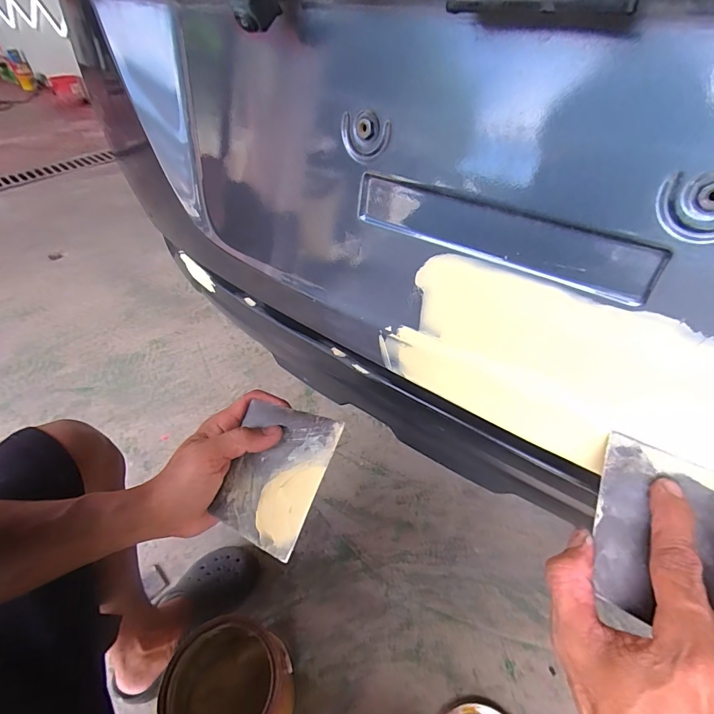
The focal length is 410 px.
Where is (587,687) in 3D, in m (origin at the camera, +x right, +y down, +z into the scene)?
(0.122, 0.174, 0.216)

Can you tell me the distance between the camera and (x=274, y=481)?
1.154ft

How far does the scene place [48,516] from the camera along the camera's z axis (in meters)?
0.336

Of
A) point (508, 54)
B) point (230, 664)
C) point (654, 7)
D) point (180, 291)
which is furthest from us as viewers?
point (180, 291)

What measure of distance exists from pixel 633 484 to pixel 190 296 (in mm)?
1359

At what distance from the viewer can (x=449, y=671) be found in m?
0.669

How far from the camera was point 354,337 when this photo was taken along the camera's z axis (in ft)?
1.256

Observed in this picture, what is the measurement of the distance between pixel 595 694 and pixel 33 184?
2.868 metres

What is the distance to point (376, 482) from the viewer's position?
3.013 feet

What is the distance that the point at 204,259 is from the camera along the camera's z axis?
0.519 meters

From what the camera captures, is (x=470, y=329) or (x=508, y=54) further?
(x=508, y=54)

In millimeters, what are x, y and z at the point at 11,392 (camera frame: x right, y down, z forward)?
(-927, 95, 1100)

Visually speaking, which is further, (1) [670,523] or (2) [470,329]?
(2) [470,329]

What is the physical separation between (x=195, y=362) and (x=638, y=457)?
1.105 metres

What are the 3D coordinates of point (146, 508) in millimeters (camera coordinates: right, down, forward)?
(-165, 120, 323)

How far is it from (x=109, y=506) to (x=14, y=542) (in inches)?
3.10

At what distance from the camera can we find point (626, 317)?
0.799 feet

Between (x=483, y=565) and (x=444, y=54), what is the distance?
2.653 feet

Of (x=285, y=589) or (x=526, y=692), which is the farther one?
(x=285, y=589)

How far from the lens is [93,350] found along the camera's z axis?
47.60 inches

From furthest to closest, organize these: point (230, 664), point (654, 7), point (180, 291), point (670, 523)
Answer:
1. point (180, 291)
2. point (230, 664)
3. point (670, 523)
4. point (654, 7)

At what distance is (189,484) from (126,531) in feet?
0.236

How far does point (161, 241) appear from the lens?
160.8 cm
